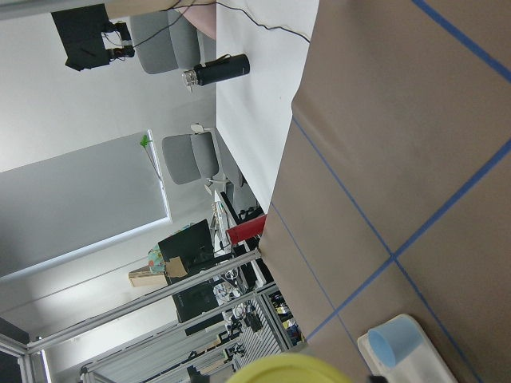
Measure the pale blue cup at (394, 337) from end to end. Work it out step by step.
Actual size ≈ 10.0 cm
Endpoints: (375, 353), (413, 322)
Size in pixels = sqrt((413 - 375)^2 + (353 - 322)^2) = 49 px
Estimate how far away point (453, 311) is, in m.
0.618
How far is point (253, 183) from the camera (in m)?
1.658
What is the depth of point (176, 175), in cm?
319.5
